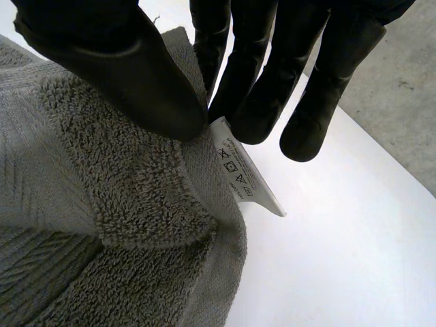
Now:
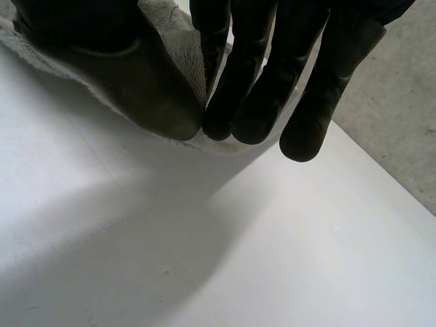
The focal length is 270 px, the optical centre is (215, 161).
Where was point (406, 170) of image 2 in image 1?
[379, 124]
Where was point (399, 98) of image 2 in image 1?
[373, 49]
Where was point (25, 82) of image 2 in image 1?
out of view
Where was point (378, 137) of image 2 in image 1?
[352, 92]
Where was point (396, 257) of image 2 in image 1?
[362, 210]
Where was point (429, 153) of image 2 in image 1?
[401, 106]
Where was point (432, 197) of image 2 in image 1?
[403, 150]
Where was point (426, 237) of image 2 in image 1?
[393, 188]
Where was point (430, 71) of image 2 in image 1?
[405, 17]
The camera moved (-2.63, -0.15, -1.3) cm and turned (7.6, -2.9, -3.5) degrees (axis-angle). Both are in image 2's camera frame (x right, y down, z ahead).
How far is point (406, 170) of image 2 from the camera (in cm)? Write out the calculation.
Same point in image 1: (379, 124)
Lens distortion: small
With the camera's turn undone = (379, 124) rotated by (-7.6, 2.9, 3.5) degrees = (398, 170)
Parallax in x = 398 - 406 = -8 px, too small to triangulate
Depth by eye ≈ 55.0 cm
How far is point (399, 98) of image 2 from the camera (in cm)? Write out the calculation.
Same point in image 1: (373, 49)
Lens distortion: small
With the camera's turn undone = (373, 49) rotated by (-7.6, 2.9, 3.5) degrees = (390, 96)
Parallax in x = 390 - 399 = -9 px, too small to triangulate
Depth by eye ≈ 52.5 cm
